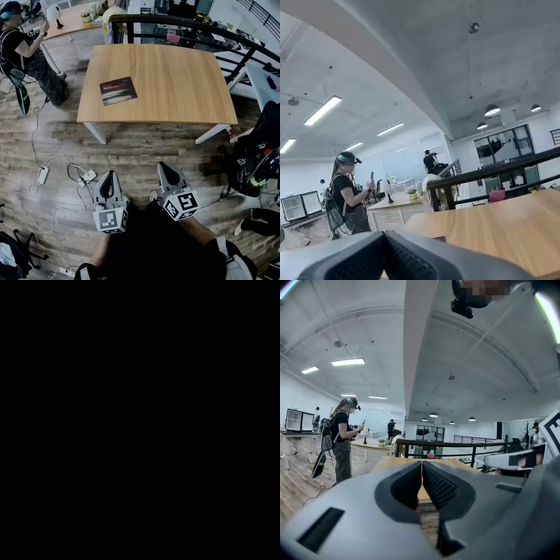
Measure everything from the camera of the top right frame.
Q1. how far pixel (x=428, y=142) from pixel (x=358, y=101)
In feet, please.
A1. My estimate is 10.5 feet.

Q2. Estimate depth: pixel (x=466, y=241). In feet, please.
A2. 1.9 feet, roughly.

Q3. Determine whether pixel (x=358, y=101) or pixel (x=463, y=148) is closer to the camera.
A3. Pixel (x=358, y=101) is closest.

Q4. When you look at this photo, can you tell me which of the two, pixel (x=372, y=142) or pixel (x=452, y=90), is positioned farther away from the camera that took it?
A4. Pixel (x=372, y=142), I'd say.

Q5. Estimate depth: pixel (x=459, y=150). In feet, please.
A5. It's 22.7 feet away.

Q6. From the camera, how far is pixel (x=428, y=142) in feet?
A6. Around 19.3 feet.

